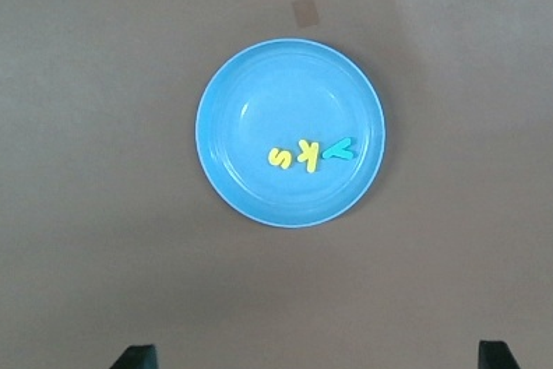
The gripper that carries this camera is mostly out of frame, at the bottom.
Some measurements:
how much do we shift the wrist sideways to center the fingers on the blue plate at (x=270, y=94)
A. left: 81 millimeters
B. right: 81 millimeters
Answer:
A. left: 81 millimeters
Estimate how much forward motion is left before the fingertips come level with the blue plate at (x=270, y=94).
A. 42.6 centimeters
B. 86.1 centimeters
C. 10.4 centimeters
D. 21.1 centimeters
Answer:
A. 42.6 centimeters
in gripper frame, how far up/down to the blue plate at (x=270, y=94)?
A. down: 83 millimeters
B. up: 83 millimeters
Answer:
B. up: 83 millimeters
